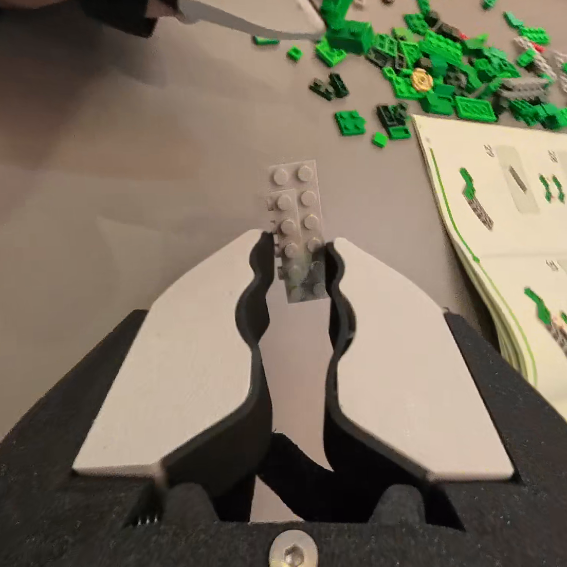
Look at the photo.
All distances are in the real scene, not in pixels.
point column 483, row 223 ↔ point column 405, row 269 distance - 7 centimeters.
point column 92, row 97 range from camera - 20 centimeters.
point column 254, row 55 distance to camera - 25 centimeters.
